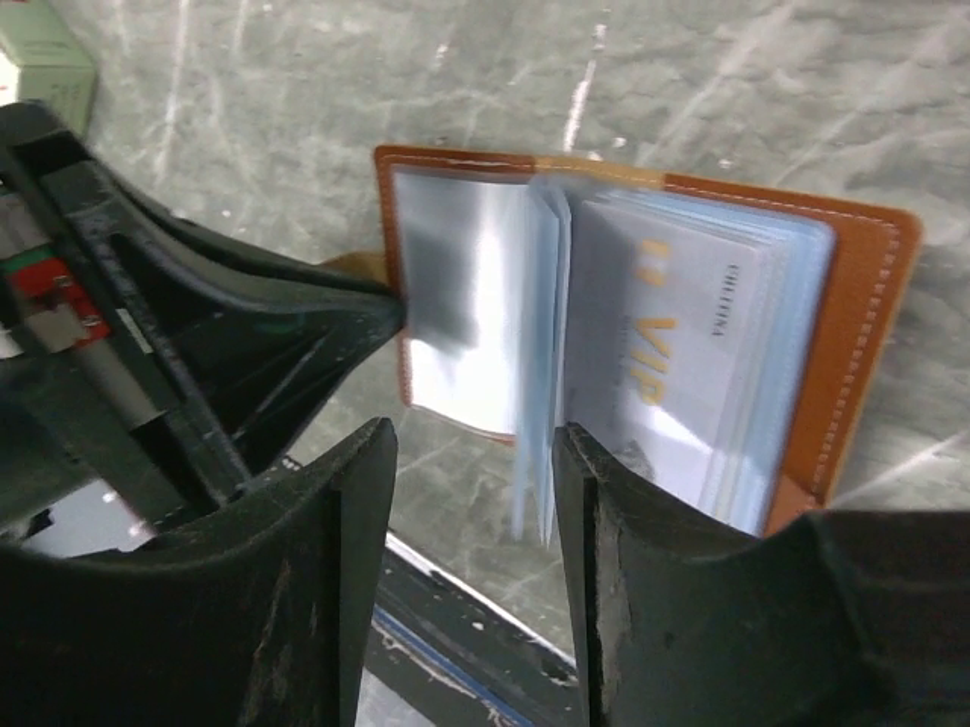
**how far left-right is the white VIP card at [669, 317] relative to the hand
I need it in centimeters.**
Right by 5.2 cm.

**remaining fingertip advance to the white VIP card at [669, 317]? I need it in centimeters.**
3.4 cm.

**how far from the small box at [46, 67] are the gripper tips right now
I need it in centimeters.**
26.2 cm.

